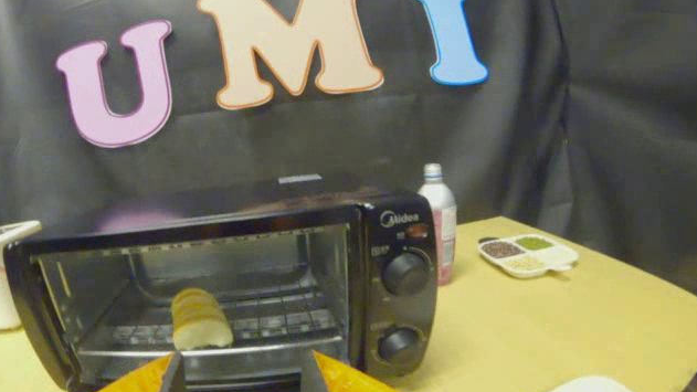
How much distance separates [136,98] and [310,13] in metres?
0.423

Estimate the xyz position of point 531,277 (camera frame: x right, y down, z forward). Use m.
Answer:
(0.301, 0.137, 0.509)

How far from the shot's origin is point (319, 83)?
703 millimetres

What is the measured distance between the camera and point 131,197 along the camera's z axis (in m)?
0.668

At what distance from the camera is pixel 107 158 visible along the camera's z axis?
0.644 meters

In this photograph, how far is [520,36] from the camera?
0.775m

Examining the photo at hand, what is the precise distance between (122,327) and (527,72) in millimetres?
1025

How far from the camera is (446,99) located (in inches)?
30.48

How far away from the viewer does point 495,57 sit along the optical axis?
78.1 centimetres

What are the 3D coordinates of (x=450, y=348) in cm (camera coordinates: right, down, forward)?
(12.7, 19.0, 36.7)

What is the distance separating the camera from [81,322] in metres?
0.242

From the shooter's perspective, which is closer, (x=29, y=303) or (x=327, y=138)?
(x=29, y=303)

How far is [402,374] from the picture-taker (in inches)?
11.44

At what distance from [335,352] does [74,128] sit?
75.2 cm

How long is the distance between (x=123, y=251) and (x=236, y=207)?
0.094 meters

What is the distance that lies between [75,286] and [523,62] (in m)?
1.017

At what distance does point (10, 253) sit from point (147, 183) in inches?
20.27

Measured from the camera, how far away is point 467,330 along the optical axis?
39.8 centimetres

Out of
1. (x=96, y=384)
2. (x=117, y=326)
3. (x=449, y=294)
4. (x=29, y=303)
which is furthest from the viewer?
(x=449, y=294)

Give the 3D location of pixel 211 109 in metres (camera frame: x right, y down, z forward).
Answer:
(-0.264, -0.202, 0.666)

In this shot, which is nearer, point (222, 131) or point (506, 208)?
point (222, 131)

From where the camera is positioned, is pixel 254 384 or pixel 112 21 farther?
pixel 112 21

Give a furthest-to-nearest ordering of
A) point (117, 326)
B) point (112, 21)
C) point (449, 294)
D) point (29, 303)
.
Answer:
1. point (112, 21)
2. point (449, 294)
3. point (117, 326)
4. point (29, 303)
